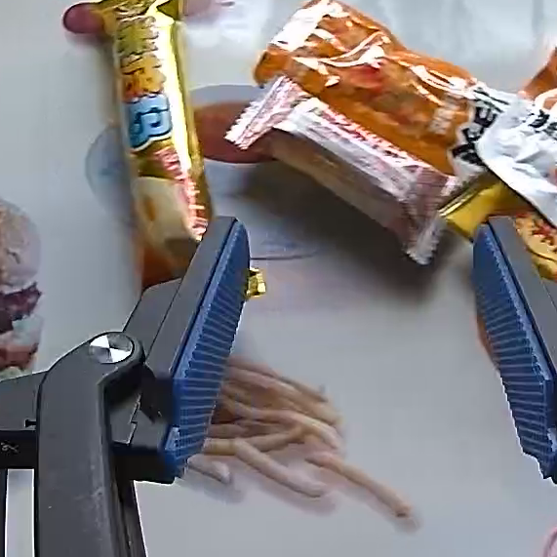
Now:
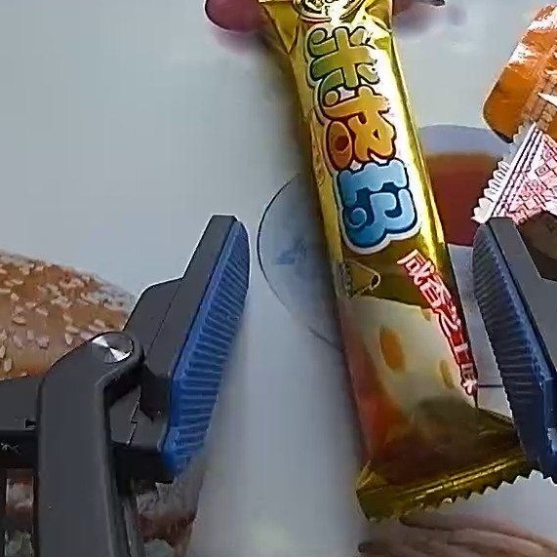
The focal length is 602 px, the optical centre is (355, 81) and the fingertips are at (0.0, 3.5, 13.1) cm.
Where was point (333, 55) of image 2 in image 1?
[130, 35]
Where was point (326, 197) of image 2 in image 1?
[123, 126]
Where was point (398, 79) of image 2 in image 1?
[175, 49]
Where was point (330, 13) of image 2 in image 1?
[133, 11]
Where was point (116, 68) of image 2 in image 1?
[2, 64]
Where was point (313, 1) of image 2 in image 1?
[124, 5]
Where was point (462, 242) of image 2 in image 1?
[222, 159]
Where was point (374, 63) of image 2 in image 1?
[155, 37]
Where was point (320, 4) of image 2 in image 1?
[128, 6]
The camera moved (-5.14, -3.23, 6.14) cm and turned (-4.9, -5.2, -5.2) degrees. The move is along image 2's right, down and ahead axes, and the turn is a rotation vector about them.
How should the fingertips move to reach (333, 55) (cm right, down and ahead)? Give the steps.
In image 1: (130, 35)
Lens distortion: too large to triangulate
Depth by eye ≈ 13.9 cm
Right of the camera = (x - centre x) * depth / focal length = (333 - 355) * 13.9 / 602 = -0.5 cm
Down from the camera = (y - centre y) * depth / focal length = (55 - 81) * 13.9 / 602 = -0.6 cm
From the fingertips = (right, down, depth) - fingertips = (-0.5, -0.6, 13.9) - (0.0, 3.5, 13.1) = (-0.5, -4.1, 0.8) cm
Between the fingers? no
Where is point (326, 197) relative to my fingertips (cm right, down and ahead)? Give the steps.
In image 1: (123, 126)
Lens distortion: too large to triangulate
Depth by eye ≈ 12.4 cm
Right of the camera = (x - centre x) * depth / focal length = (326 - 355) * 12.4 / 602 = -0.6 cm
Down from the camera = (y - centre y) * depth / focal length = (197 - 81) * 12.4 / 602 = 2.4 cm
From the fingertips = (right, down, depth) - fingertips = (-0.6, 2.4, 12.4) - (0.0, 3.5, 13.1) = (-0.6, -1.1, -0.7) cm
Between the fingers? maybe
